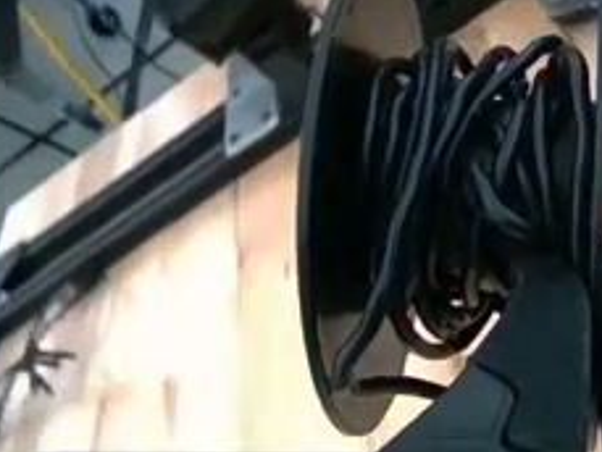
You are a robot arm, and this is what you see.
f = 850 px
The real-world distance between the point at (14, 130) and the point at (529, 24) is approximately 298 centimeters.
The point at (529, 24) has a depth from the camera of 53 centimeters.
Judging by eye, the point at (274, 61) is 62 centimeters from the camera.
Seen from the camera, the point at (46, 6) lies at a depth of 325 centimeters.
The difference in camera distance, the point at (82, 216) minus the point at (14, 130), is -250 centimeters.
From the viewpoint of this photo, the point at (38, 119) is 320 centimeters away.
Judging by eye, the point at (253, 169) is 67 centimeters from the camera.
